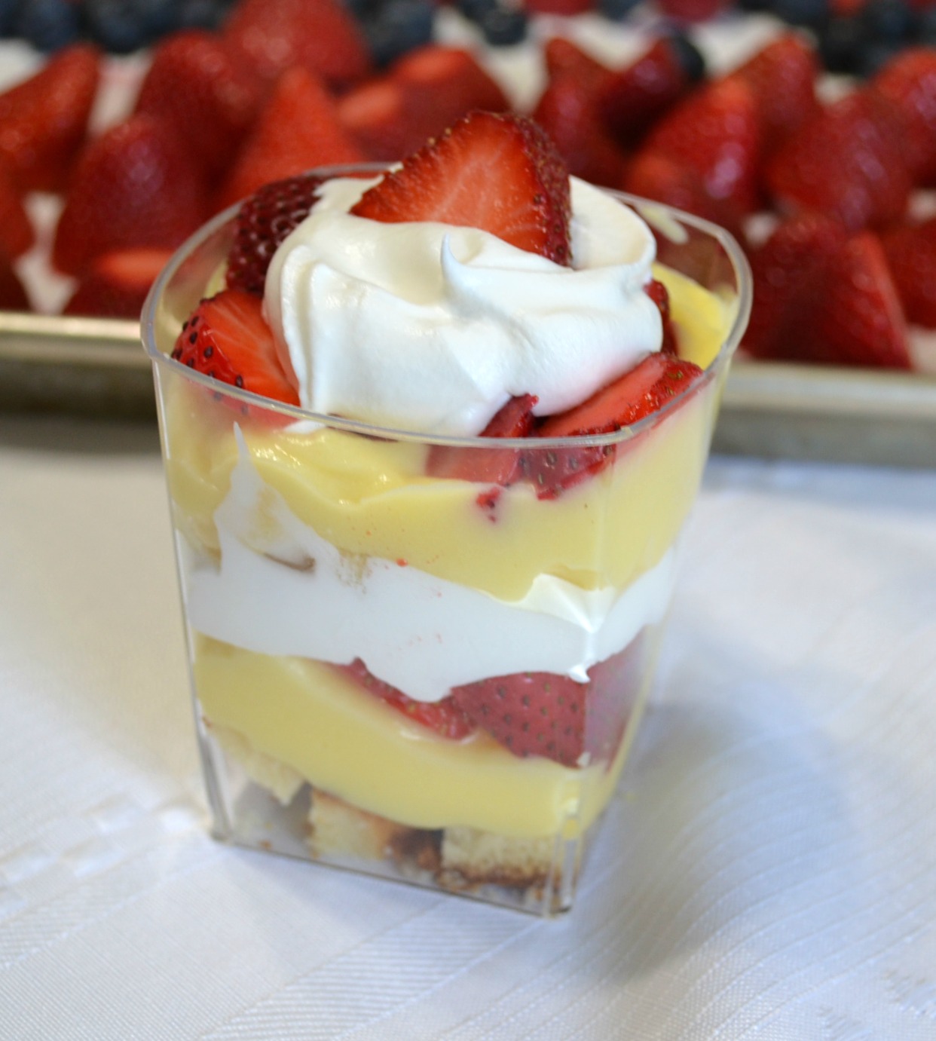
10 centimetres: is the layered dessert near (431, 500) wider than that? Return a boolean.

false

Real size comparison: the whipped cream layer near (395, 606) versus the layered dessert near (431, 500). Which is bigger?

the layered dessert

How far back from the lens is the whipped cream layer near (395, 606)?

19.7 centimetres

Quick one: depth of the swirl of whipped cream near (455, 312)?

19.5 centimetres

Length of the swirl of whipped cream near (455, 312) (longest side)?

3.9 centimetres

